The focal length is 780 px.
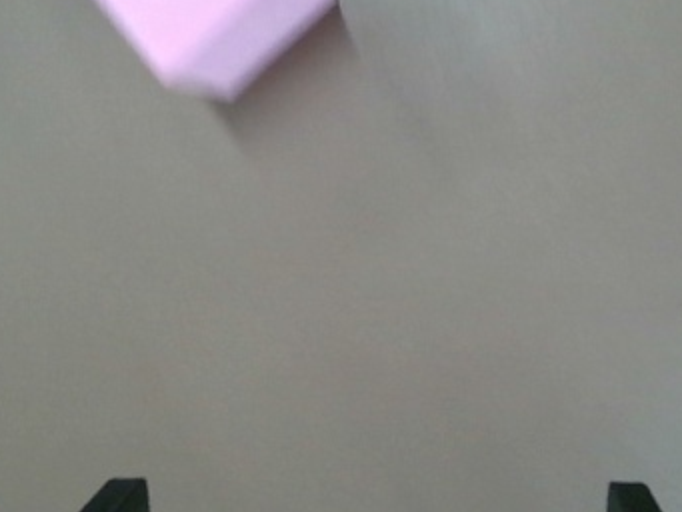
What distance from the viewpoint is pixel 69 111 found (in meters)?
0.356

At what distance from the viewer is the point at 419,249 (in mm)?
323

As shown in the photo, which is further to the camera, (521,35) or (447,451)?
(447,451)

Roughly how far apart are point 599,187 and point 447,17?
0.093 metres

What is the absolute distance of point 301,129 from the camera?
1.085ft

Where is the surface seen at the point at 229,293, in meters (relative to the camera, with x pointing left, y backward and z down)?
(0.048, -0.346, 0.016)

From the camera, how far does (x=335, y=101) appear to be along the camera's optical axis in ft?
1.069

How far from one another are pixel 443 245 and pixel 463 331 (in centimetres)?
3.7

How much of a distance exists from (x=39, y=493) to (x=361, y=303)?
180 millimetres

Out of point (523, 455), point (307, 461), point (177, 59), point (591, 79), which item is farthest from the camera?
point (307, 461)

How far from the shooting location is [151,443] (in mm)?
362

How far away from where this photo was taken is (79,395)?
14.53 inches

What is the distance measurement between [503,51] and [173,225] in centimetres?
16.0

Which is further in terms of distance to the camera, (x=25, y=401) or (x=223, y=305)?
(x=25, y=401)

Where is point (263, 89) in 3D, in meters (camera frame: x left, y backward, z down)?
(0.033, -0.333, -0.071)

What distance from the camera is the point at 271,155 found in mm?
335

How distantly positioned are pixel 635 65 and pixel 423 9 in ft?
0.291

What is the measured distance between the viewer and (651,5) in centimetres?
29.1

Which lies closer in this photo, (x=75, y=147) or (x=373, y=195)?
(x=373, y=195)

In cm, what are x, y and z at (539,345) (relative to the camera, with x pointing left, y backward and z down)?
(-8.2, -31.5, 3.7)

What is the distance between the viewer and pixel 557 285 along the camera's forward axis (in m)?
0.311

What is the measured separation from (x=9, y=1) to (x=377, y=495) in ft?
0.894

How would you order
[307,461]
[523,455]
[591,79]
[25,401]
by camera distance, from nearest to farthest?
[591,79] < [523,455] < [307,461] < [25,401]
